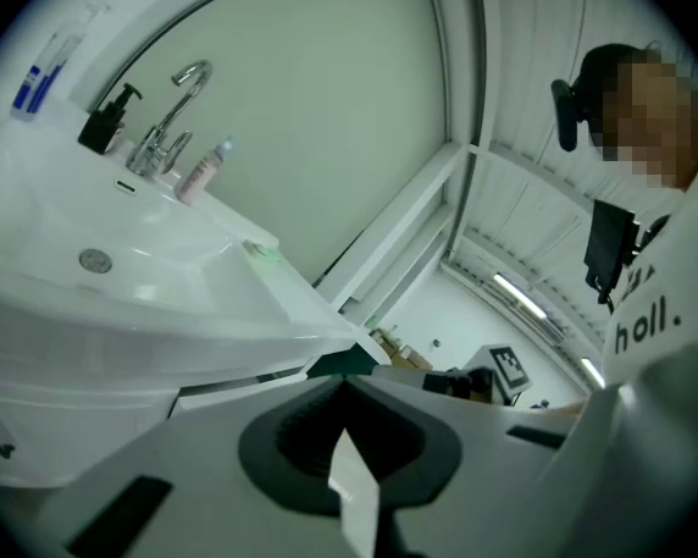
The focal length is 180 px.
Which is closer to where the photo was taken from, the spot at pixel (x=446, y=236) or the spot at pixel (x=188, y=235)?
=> spot at pixel (x=188, y=235)
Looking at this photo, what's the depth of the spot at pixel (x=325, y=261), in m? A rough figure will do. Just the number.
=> 1.38
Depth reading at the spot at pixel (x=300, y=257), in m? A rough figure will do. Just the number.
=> 1.15
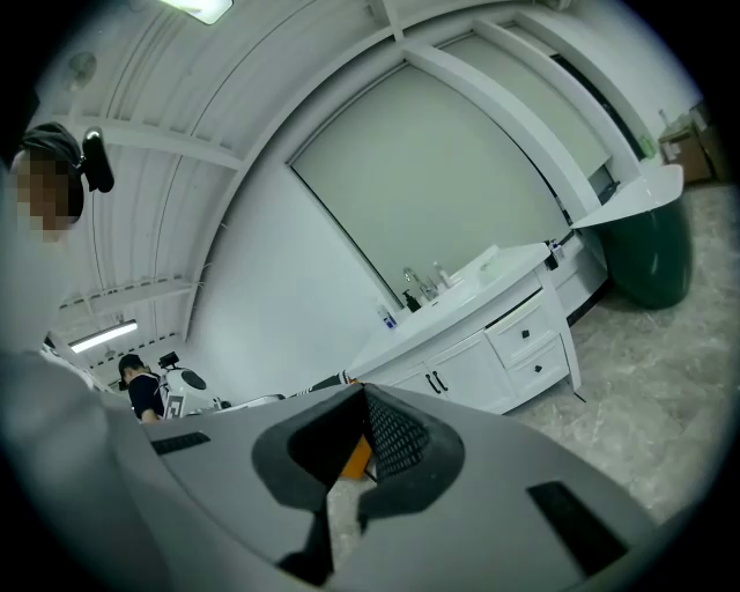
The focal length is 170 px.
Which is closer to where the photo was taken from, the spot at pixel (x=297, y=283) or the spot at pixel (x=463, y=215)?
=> spot at pixel (x=463, y=215)
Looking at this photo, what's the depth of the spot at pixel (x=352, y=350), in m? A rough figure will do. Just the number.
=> 1.39
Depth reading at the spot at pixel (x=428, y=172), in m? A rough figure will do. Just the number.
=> 1.08
